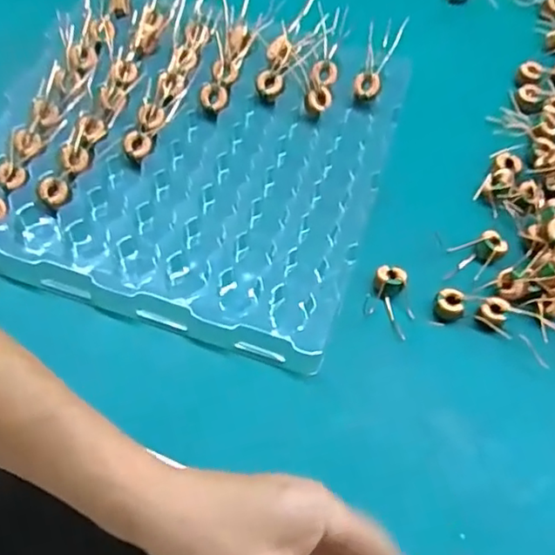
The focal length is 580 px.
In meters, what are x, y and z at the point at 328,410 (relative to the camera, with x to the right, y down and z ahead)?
(0.032, 0.092, 0.380)

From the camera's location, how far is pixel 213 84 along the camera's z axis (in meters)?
0.496

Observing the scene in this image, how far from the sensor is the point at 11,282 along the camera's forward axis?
1.317 feet

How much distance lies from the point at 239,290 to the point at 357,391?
4.13 inches

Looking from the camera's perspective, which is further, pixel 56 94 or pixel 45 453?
pixel 56 94

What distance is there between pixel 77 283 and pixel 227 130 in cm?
17.4

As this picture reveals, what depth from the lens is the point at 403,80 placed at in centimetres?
53.0

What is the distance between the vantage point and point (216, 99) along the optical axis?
0.492 metres

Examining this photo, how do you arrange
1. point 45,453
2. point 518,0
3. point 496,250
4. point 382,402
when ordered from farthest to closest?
point 518,0 → point 496,250 → point 382,402 → point 45,453

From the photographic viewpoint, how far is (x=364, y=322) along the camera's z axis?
0.412 m

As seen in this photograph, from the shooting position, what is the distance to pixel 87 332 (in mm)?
403

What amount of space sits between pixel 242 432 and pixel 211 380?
1.65 inches

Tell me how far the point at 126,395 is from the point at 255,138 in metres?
0.223

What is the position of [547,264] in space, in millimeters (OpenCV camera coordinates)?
(184, -2, 429)

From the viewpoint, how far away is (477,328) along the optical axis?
16.48 inches

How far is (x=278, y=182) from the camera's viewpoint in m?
0.461

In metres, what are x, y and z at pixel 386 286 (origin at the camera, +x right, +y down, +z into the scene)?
(0.074, 0.012, 0.423)

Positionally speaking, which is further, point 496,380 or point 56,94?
point 56,94

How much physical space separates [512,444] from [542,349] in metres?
0.072

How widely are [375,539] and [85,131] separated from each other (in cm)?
35.6

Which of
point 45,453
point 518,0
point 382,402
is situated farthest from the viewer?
point 518,0

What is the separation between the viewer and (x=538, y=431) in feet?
1.282
